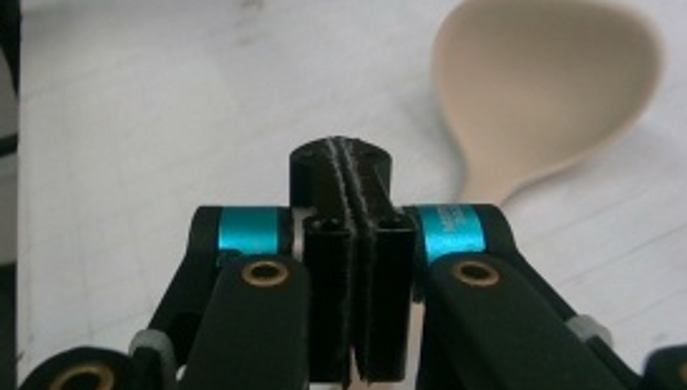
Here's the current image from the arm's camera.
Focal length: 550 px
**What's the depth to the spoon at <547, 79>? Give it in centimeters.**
I'd estimate 24.3 centimeters.

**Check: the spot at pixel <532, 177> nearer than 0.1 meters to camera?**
No

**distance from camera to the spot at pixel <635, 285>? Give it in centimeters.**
That's 19.5 centimeters.

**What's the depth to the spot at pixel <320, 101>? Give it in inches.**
11.3 inches, roughly.

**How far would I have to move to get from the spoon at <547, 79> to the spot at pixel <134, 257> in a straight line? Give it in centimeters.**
roughly 19.0 centimeters

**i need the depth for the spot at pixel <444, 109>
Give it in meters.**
The spot at pixel <444, 109> sits about 0.247 meters away.

